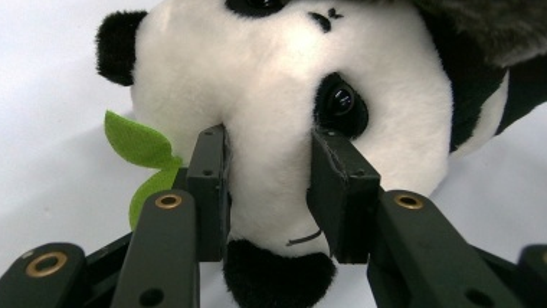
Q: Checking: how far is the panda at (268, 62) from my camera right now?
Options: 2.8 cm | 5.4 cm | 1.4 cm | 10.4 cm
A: 10.4 cm
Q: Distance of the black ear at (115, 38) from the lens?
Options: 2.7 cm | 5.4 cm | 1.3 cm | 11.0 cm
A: 11.0 cm
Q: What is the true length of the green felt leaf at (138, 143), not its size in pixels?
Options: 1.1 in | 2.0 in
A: 1.1 in
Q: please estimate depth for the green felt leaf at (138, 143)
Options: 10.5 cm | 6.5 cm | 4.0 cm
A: 10.5 cm
